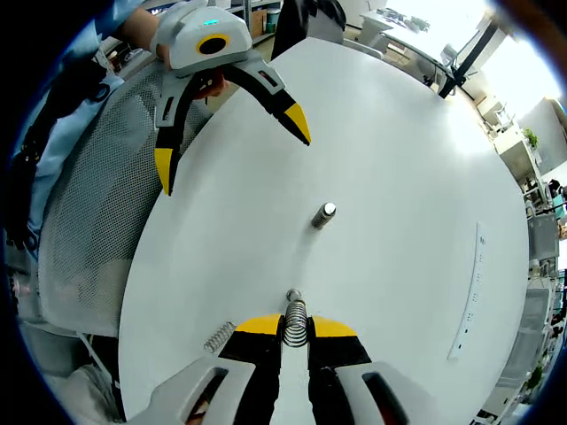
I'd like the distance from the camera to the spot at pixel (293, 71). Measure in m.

0.307

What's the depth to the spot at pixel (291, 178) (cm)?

24.4

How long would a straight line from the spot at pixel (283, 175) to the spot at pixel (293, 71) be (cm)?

27.7

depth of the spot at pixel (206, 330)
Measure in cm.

19.1

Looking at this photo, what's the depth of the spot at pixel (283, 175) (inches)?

9.6

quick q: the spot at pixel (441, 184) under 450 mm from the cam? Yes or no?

yes

